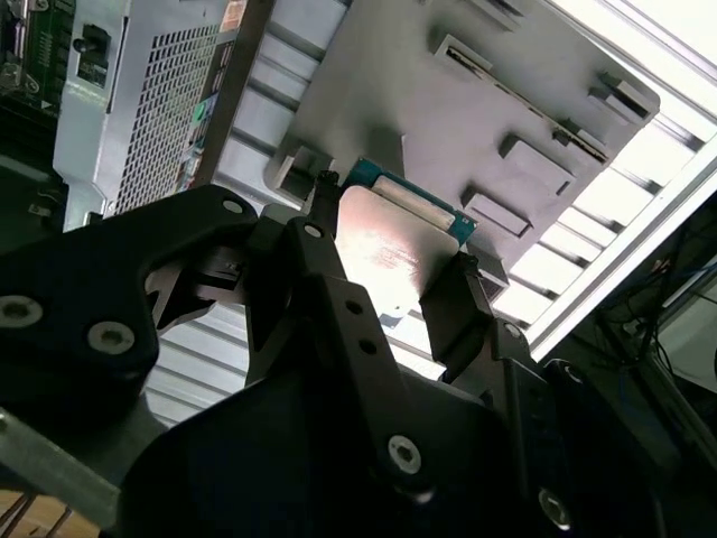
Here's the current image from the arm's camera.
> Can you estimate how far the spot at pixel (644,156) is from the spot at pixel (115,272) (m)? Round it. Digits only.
0.38
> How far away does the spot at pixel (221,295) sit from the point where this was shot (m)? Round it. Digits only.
0.11
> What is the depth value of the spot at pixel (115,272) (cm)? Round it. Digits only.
7
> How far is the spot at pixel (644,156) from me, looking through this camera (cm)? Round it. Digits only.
33
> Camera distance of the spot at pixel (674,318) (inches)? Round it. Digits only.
49
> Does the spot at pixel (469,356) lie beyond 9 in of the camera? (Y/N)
N
